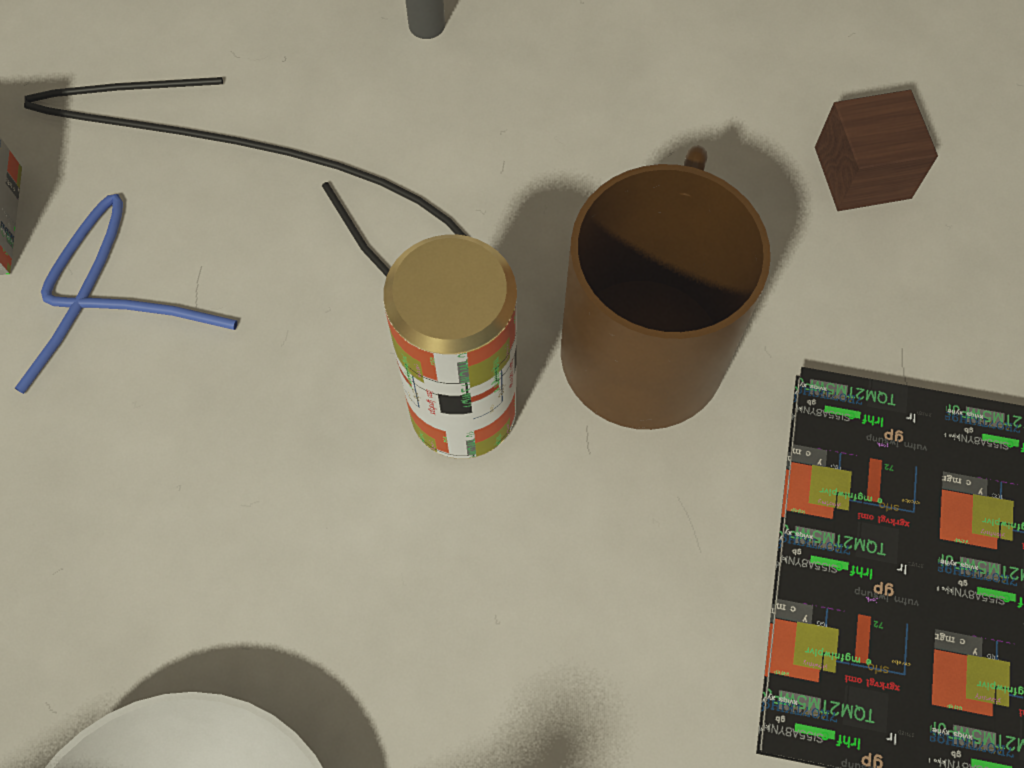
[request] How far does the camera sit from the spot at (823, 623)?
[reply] ~507 millimetres
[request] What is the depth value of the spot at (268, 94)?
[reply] ~635 millimetres
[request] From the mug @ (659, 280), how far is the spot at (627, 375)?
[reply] ~99 millimetres
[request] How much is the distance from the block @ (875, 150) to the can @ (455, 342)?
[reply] ~273 millimetres
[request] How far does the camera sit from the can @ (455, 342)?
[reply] ~428 millimetres
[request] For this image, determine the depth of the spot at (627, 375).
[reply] ~500 millimetres
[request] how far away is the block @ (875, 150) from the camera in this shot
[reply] ~569 millimetres
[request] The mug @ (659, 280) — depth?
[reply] ~581 millimetres
